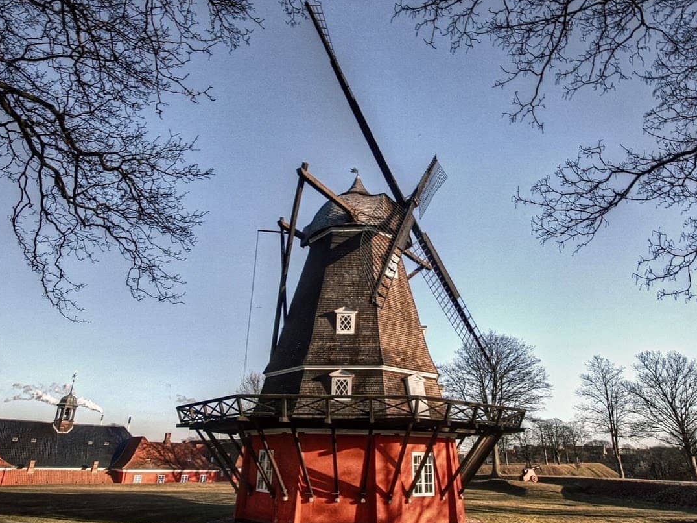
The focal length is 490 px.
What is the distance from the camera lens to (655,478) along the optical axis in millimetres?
40684

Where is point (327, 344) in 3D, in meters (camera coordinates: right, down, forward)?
(-0.61, 2.43, 14.37)

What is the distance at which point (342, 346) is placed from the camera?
14.2 metres

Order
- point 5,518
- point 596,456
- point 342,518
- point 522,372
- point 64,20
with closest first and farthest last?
point 64,20 → point 342,518 → point 5,518 → point 522,372 → point 596,456

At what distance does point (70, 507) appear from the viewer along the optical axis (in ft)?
65.8

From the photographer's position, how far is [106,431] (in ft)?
168

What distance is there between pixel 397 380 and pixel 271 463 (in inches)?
157

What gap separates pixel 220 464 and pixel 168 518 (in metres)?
3.78

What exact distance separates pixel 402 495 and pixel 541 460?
58820 millimetres

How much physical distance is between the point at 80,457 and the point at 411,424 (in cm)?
4593

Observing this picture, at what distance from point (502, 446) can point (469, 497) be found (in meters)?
24.7

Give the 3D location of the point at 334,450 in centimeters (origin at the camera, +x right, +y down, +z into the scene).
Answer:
(-34, 473, 1225)

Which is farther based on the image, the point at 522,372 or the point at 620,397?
the point at 620,397

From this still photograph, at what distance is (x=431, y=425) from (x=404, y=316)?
407cm

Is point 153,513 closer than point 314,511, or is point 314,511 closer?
point 314,511

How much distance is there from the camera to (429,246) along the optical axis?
18574 mm

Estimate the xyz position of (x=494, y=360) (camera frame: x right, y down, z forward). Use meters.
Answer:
(9.81, 6.64, 32.73)

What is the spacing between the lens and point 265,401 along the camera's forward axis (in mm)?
14824

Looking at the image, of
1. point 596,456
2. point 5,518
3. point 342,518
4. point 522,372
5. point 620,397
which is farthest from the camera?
point 596,456

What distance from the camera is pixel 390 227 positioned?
1707cm

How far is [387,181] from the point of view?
1763 cm

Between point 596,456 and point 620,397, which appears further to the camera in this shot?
point 596,456

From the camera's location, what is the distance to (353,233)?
643 inches
